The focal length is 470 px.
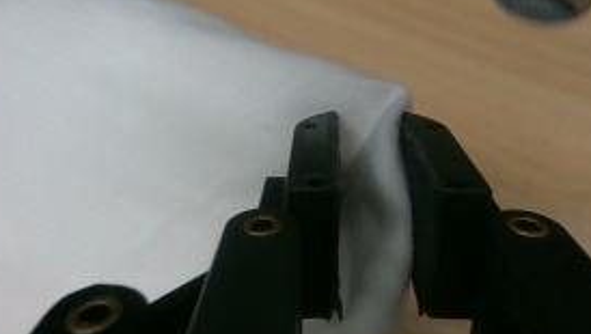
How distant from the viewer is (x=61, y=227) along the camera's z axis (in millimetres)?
174

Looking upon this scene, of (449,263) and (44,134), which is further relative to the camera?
(44,134)

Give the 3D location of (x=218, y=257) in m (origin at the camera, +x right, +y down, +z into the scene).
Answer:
(-0.010, 0.012, 0.065)

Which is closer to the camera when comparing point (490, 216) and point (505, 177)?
point (490, 216)

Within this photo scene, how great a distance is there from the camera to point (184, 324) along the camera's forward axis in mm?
68

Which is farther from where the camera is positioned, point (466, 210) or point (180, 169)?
point (180, 169)

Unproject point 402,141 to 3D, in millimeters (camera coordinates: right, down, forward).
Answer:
(23, -6, 100)

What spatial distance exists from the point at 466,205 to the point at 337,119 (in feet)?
0.12

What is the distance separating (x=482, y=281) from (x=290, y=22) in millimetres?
187

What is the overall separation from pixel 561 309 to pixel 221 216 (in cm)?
12.0

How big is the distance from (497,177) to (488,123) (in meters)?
0.03

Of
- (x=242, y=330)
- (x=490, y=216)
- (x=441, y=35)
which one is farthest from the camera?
(x=441, y=35)

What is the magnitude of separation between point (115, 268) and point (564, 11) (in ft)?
0.77

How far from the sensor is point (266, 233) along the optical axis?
0.230 feet

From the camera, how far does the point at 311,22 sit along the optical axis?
23.2 centimetres

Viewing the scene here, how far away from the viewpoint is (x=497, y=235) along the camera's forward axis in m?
0.07

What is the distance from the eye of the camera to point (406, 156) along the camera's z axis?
95mm

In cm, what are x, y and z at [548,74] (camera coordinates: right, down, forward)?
(11.3, -4.1, 20.1)

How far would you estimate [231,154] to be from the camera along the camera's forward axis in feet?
0.55

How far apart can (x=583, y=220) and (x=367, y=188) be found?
11.9 cm

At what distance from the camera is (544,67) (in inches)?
7.98

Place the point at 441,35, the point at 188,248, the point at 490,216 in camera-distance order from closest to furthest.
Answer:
1. the point at 490,216
2. the point at 188,248
3. the point at 441,35

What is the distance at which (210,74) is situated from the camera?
0.607 feet
